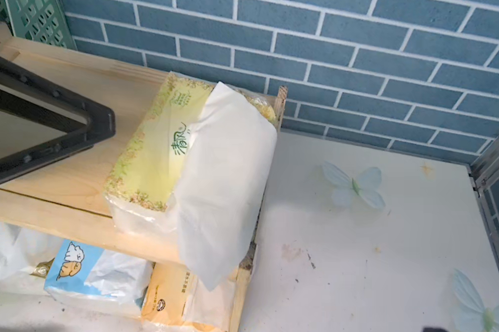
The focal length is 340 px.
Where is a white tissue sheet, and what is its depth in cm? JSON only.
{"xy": [220, 186], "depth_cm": 22.1}
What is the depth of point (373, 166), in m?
0.602
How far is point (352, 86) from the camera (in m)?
0.564
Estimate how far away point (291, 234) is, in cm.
50.5
